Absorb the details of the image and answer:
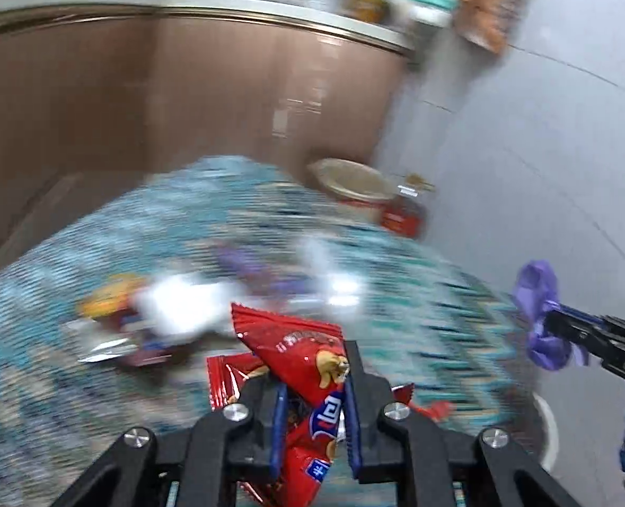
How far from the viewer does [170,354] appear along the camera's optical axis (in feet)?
0.793

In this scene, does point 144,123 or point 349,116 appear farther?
point 349,116

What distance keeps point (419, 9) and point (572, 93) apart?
505 mm

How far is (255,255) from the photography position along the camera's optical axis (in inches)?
14.28

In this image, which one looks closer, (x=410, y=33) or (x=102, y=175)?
(x=102, y=175)

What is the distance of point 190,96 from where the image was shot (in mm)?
1006

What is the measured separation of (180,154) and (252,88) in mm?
379

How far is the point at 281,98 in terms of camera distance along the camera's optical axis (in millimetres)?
1069

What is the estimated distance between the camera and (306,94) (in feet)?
3.515

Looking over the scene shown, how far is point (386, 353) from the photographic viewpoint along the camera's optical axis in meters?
0.297

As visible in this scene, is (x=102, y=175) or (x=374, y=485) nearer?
(x=374, y=485)

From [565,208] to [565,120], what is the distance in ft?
0.693

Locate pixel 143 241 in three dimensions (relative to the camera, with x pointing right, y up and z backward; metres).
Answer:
(-0.193, 0.015, -0.336)

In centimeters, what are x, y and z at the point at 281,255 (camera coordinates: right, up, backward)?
(-3.6, -0.3, -37.1)

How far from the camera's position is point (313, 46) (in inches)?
37.64

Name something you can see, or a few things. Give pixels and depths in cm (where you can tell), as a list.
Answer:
- teal zigzag rug [30, 359]
- red snack wrapper [306, 359]: 9.6 cm
- purple wrapper [542, 306]: 21.2 cm

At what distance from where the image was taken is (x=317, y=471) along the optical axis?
0.279 ft

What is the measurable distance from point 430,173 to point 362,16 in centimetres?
79.6
